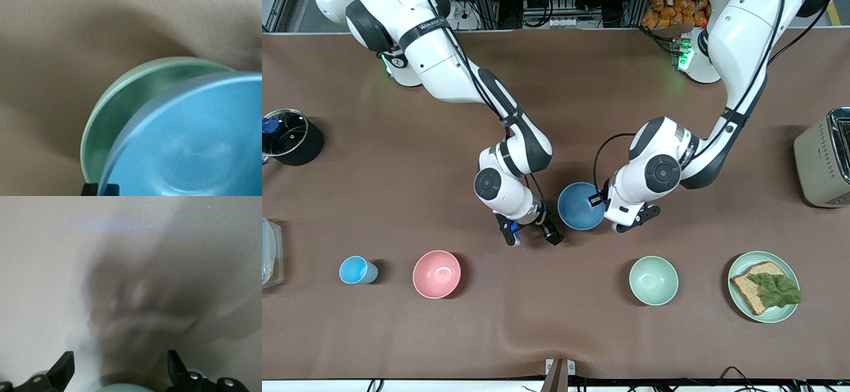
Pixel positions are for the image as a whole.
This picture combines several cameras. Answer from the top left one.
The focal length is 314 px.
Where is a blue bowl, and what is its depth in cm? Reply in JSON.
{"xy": [238, 173], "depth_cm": 18.9}
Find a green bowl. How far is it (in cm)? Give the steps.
Location: (122, 110)
Opposite edges: (80, 154), (194, 58)
Size in the image = sqrt((194 - 80)**2 + (154 - 58)**2) = 149 px
True size ~ 9.5 cm
Depth = focal length * true size / size in the image = 314 * 9.5 / 149 = 20.0 cm
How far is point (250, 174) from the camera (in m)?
0.186
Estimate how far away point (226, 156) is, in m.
0.187
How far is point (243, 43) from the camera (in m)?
0.239
